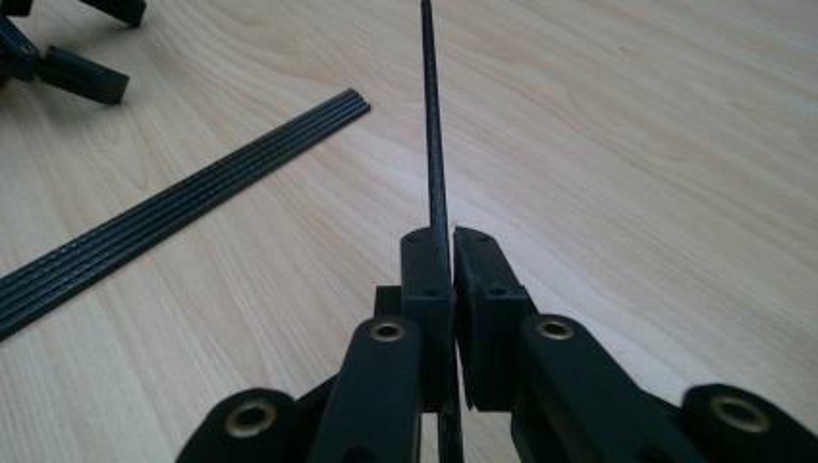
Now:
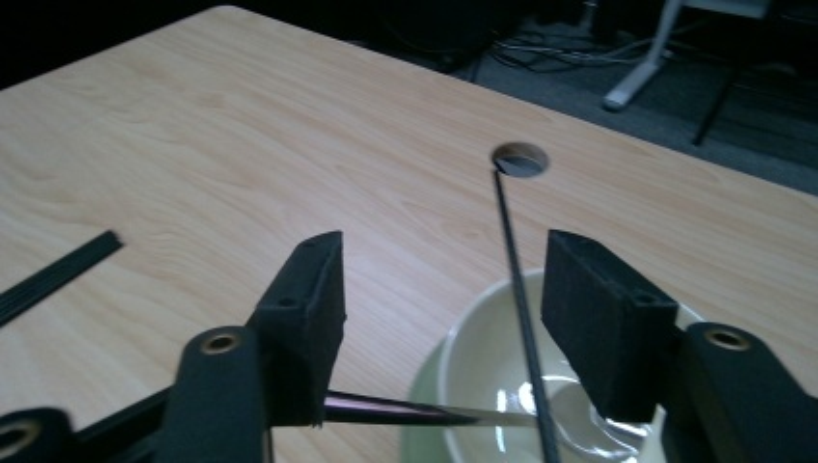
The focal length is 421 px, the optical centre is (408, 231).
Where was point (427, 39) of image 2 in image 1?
out of view
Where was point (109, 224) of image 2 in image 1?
[345, 84]
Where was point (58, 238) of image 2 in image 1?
[290, 92]
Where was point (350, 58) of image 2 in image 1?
out of view
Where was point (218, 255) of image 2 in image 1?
[496, 136]
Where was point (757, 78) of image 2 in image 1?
out of view
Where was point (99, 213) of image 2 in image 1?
[330, 69]
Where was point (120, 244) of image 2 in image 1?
[367, 107]
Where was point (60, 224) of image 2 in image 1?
[288, 77]
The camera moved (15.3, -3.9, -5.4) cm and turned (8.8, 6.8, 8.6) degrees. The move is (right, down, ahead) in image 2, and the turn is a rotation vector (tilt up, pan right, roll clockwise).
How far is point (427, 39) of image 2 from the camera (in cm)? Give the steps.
Match in image 1: out of view, so can't triangulate
Depth by eye ≈ 161.8 cm
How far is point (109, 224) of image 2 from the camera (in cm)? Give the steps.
Match in image 1: (345, 84)
Lens distortion: small
Corrected for the turn = (345, 84) rotated by (-8.8, -6.8, -8.6) degrees = (280, 165)
Disparity in x = 280 - 109 = 171 px
Pixels from centre = 280 - 408 = -128 px
Depth = (focal length * move right - pixels from centre * move ahead) / disparity = (421 * 15.3 - (-128) * (-5.4)) / 171 = (6441.3 - 691.2) / 171 = 5750.1 / 171 = 33.6 cm
